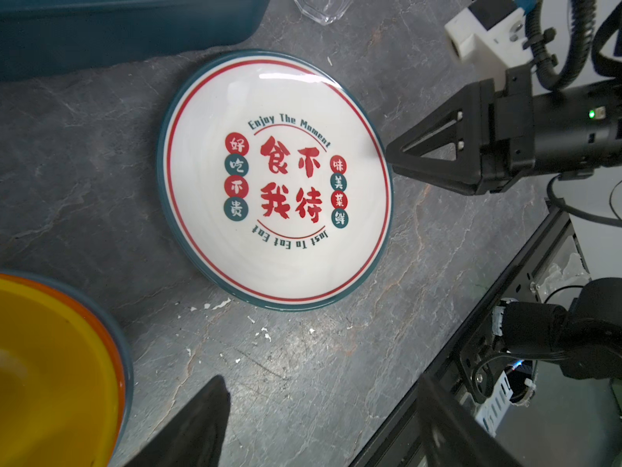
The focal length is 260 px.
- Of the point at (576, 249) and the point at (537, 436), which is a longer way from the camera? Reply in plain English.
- The point at (576, 249) is further.
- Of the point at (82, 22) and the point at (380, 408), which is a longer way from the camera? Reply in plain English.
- The point at (380, 408) is further.
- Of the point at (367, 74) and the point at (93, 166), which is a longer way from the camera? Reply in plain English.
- The point at (367, 74) is further.
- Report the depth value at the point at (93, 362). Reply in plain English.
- Maybe 0.114 meters.
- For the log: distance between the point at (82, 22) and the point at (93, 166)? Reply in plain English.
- They're about 0.076 meters apart.
